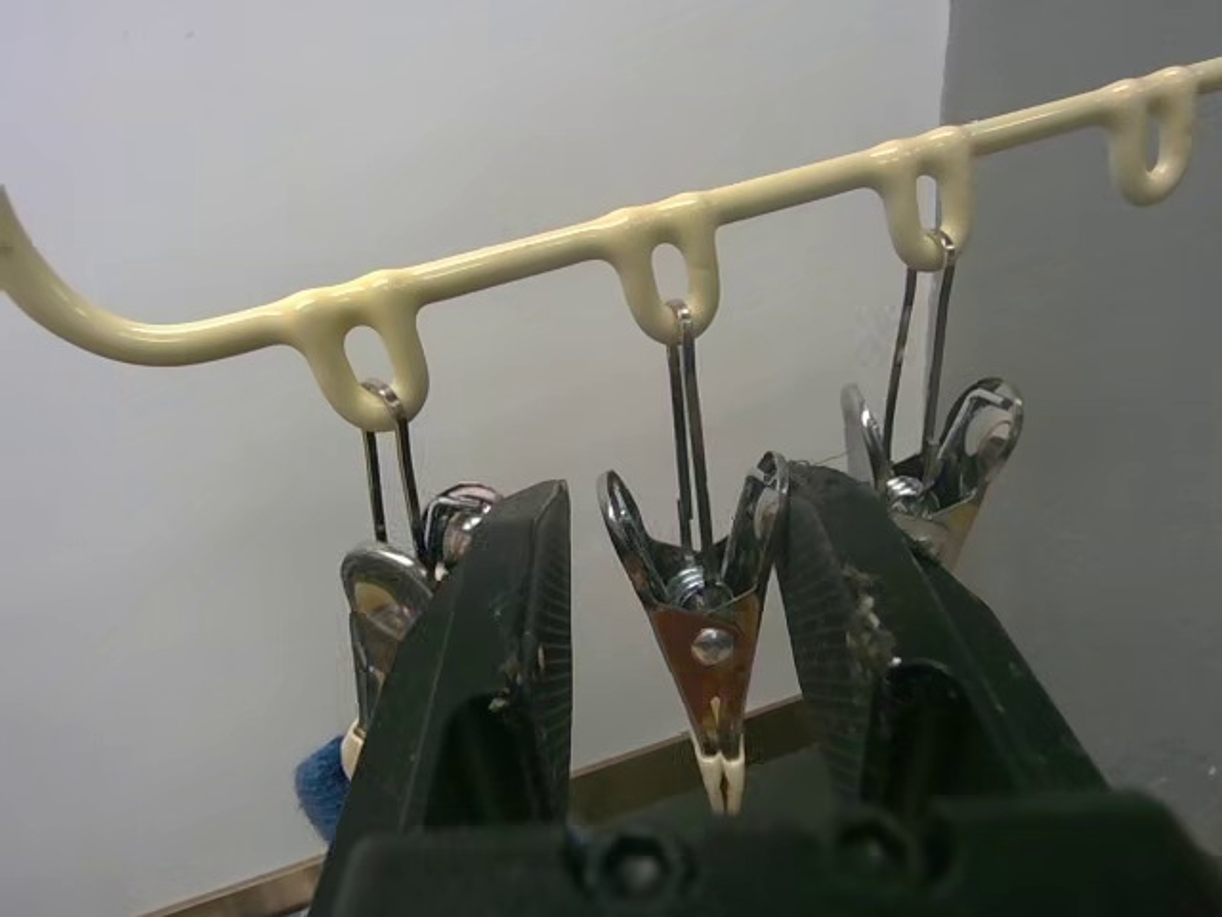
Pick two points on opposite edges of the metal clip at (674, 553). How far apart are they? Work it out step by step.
Actual size ≈ 2.3 cm
Opposite edges: (614, 545), (771, 568)
Size in the image = √((771 - 614)² + (568 - 545)²) = 159 px
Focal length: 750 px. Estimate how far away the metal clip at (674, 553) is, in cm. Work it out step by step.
Distance from the camera = focal length × actual size / size in the image = 750 × 2.3 / 159 = 10.8 cm
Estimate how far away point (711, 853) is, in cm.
4.7
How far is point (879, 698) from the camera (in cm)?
6.5
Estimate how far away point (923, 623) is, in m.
0.068
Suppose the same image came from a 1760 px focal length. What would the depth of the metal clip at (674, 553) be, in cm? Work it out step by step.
Distance from the camera = focal length × actual size / size in the image = 1760 × 2.3 / 159 = 25.5 cm
